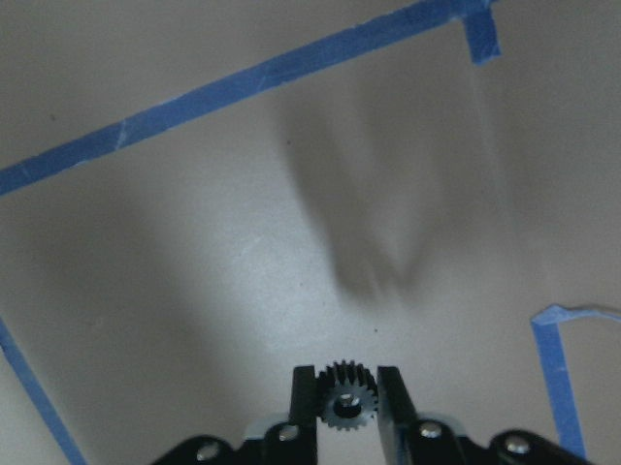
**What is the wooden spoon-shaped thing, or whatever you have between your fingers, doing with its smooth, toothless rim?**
It's a gear, and its rim is toothed.

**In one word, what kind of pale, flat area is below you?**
Surface

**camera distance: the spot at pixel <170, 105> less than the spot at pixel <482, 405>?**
Yes

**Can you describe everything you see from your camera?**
My two black gripper fingers are holding a small, dark grey gear with a hole in its middle. Below it is a plain, pale surface with soft shadows on it. Strips of blue tape run along the top, the lower left and the right of the view.

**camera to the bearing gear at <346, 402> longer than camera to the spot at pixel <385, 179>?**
No

